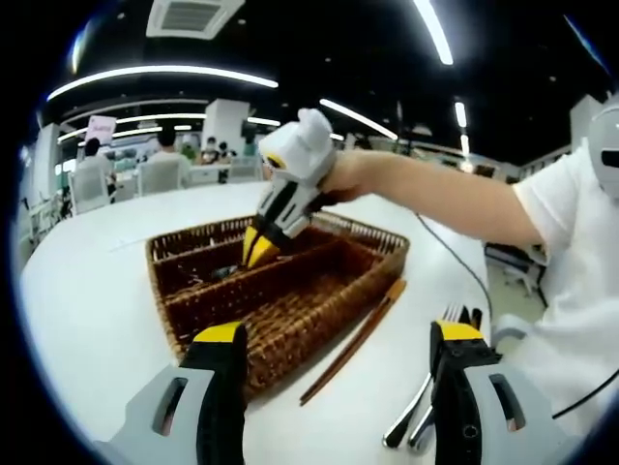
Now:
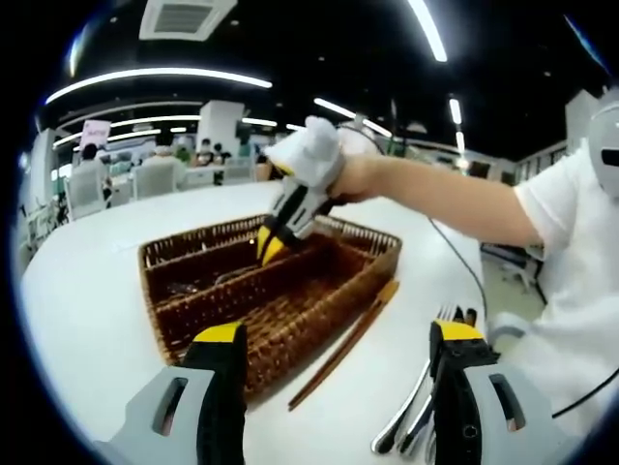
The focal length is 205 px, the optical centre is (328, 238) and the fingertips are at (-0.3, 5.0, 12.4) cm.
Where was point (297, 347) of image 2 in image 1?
[310, 341]
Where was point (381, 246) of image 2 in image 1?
[389, 245]
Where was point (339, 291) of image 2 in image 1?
[351, 287]
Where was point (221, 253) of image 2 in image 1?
[229, 248]
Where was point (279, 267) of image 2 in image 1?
[288, 263]
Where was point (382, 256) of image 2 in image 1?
[390, 255]
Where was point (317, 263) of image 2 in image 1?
[327, 260]
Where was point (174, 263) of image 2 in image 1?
[183, 257]
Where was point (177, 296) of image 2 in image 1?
[186, 290]
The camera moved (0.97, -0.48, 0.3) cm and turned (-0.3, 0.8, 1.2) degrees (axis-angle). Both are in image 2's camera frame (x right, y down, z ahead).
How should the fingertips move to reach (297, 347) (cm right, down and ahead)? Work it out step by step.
In image 1: (310, 341)
Lens distortion: too large to triangulate
Depth by eye: about 14.8 cm
Right of the camera: about -2.6 cm
Down from the camera: about 8.8 cm
Offset = (right, down, depth) - fingertips = (-2.6, 8.8, 14.8) - (-0.3, 5.0, 12.4) = (-2.3, 3.8, 2.4) cm
Between the fingers? no
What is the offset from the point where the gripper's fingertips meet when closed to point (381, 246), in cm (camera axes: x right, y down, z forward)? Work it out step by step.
In image 1: (389, 245)
Lens distortion: small
Corrected for the turn = (389, 245) rotated by (0.3, -0.8, -1.2) degrees = (386, 243)
Shift in x = 386 - 381 = 5 px, too small to triangulate
Depth by eye: about 35.5 cm
Right of the camera = (x - centre x) * depth / focal length = (381 - 328) * 35.5 / 205 = 9.2 cm
Down from the camera = (y - centre y) * depth / focal length = (246 - 238) * 35.5 / 205 = 1.4 cm
Offset = (right, down, depth) - fingertips = (9.2, 1.4, 35.5) - (-0.3, 5.0, 12.4) = (9.5, -3.6, 23.1) cm
Between the fingers? no
